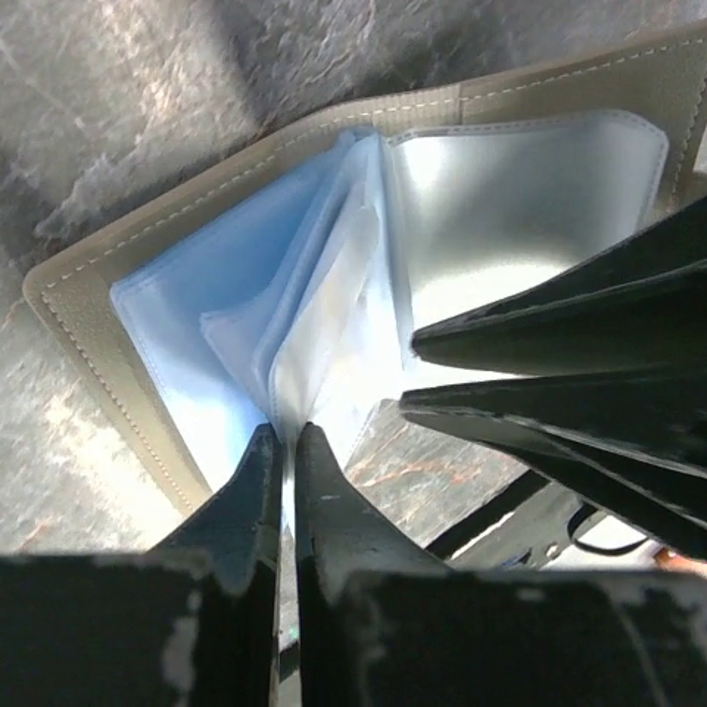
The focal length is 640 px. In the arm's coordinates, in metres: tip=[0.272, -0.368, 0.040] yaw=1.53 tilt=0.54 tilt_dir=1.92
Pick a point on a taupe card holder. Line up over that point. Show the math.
Taupe card holder: at (645, 80)
Going straight down, the gripper lands at: (252, 385)
Gap right in the image ≈ 0.114 m
Gap up in the image ≈ 0.061 m
Image right, in the arm's axes = (cos(yaw), sin(yaw)) = (cos(1.53), sin(1.53)) = (0.041, 0.999)
Image up, in the arm's axes = (-sin(yaw), cos(yaw)) = (-0.999, 0.041)
Move = gap right × image right + gap up × image up = 0.114 × (0.041, 0.999) + 0.061 × (-0.999, 0.041) = (-0.056, 0.116) m
New position = tip + move = (0.272, -0.368) + (-0.056, 0.116) = (0.216, -0.252) m
Distance to move = √((-0.056)² + 0.116²) = 0.129 m
Lined up before moving (within 0.02 m)? 0.129 ≥ 0.02, so no
